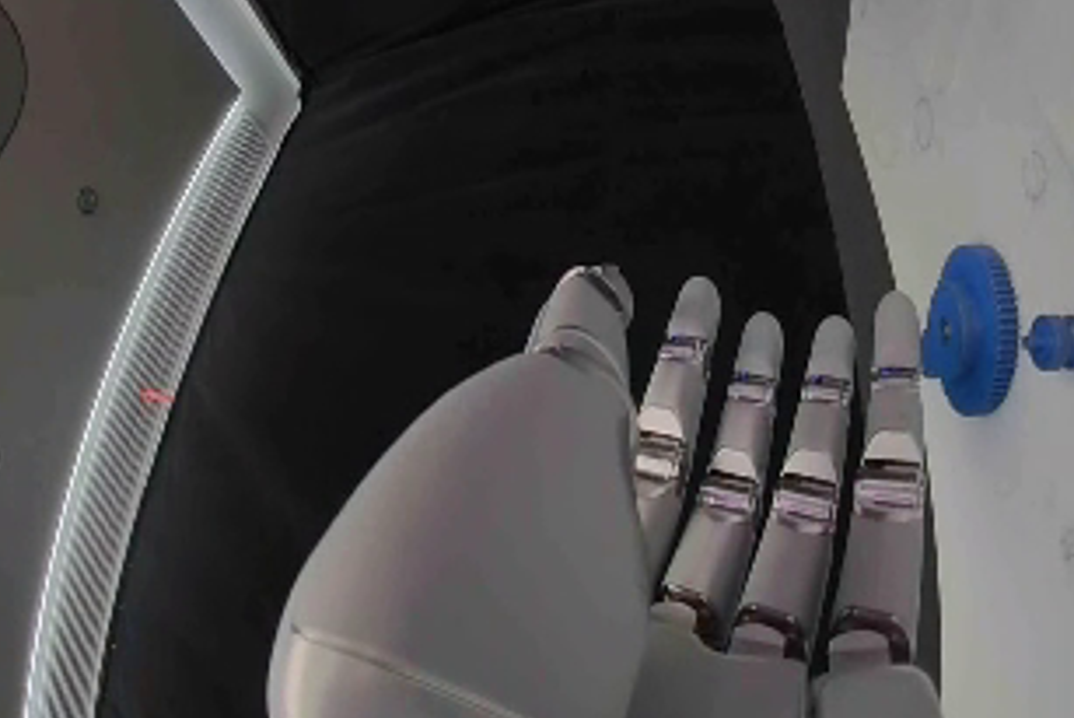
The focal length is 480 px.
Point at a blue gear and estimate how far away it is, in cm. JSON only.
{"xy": [967, 348], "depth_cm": 13.4}
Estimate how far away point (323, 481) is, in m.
0.898
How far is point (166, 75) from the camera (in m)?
1.134
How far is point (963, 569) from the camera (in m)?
0.163
